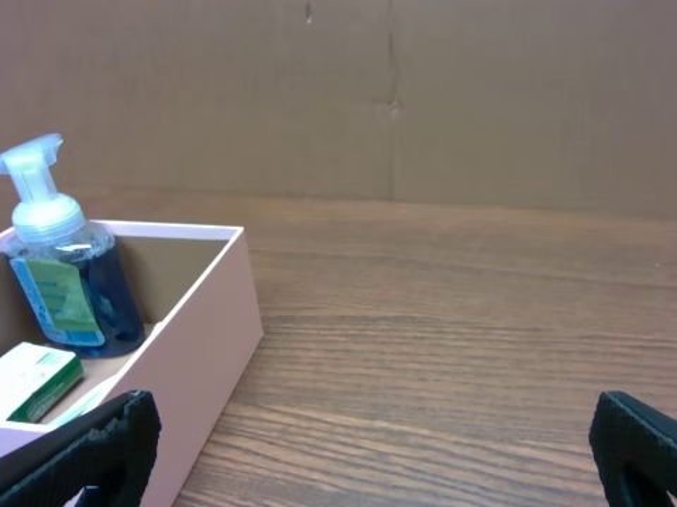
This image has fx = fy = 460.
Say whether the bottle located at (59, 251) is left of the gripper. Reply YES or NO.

YES

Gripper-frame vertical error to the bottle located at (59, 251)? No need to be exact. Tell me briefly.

Move the gripper 6 cm down.

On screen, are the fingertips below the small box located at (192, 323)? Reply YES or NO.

YES.

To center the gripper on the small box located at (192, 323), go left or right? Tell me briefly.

I'm going with left.

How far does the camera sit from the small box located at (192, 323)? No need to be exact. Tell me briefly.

About 27 cm from the camera.

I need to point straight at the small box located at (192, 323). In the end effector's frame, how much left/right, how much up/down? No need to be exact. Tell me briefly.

Go 11 cm to the left and 8 cm down.

